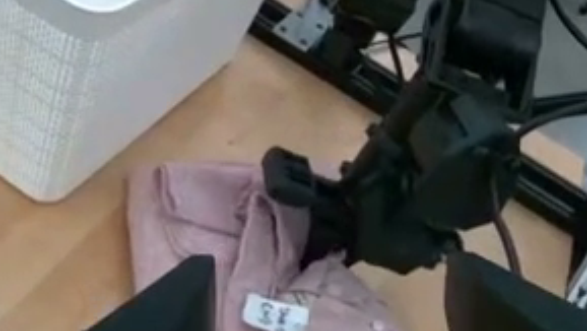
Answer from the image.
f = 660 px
What distance separates the white tag at <275, 319> from the camera? [m] Roughly is fine. Leave out the unit.
=> 0.50
As seen in the photo, which lies farther from the camera: point <423, 47> or point <228, 47>?
=> point <228, 47>
Depth estimate for point <299, 277>, please. [m] Roughly is fine. Leave out the unit.
=> 0.53
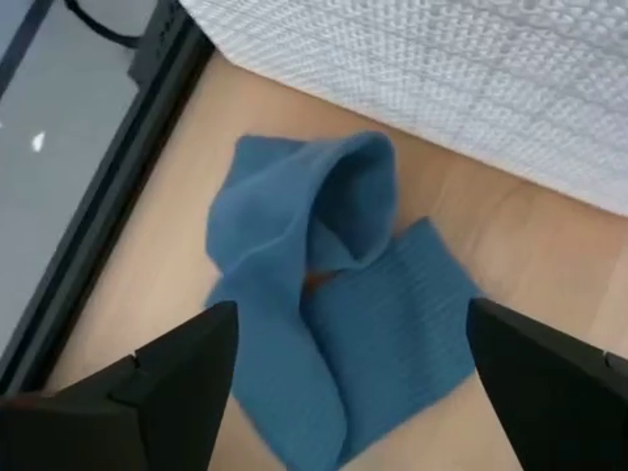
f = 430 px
What distance separates the grey-blue knit cloth at <334, 314> from the camera? [m] Roughly is fine. Leave out the unit.
=> 0.22
As seen in the photo, which lies farther from the camera: point <221, 359> or point <153, 107>?
=> point <153, 107>
Depth estimate for point <305, 372>, please. [m] Roughly is fine. Leave out the unit.
=> 0.18
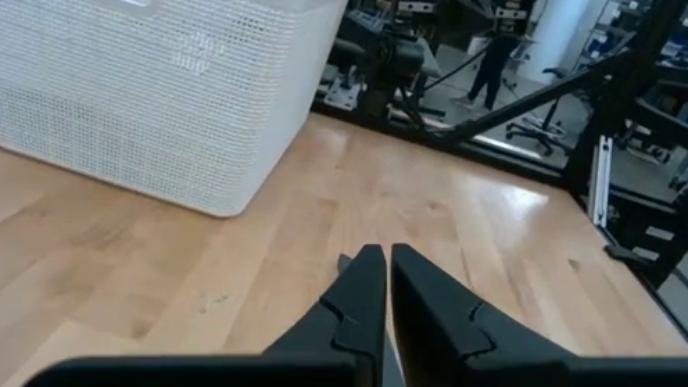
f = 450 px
What distance separates point <308, 125> from the camera? [m] Roughly is fine. Leave out the unit.
=> 0.69
As seen in the photo, which lies farther from the camera: point <224, 212> or point <685, 229>?
=> point <685, 229>
Depth estimate for point <114, 261>, please. [m] Roughly is fine. Leave out the unit.
=> 0.33
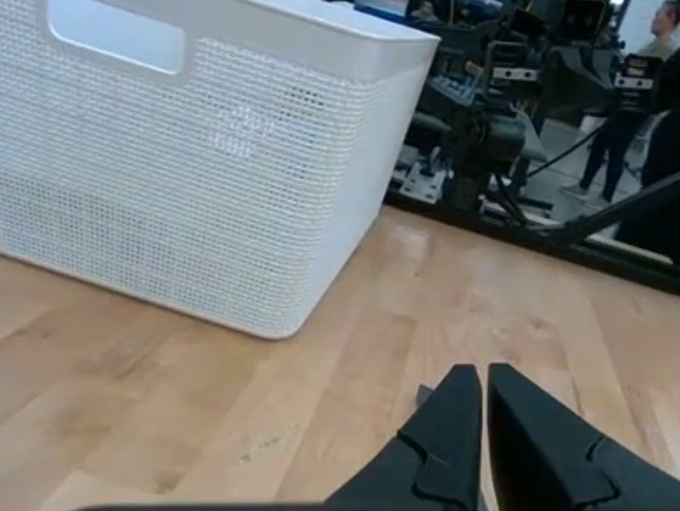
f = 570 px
What distance separates point <154, 65> from the camera? [m] Roughly is fine. Leave out the unit.
=> 0.35
As seen in the photo, which lies farther from the camera: point <41, 301> or point <525, 338>?
=> point <525, 338>
Depth estimate for point <124, 293>, please. [m] Roughly is fine. Leave out the unit.
=> 0.43
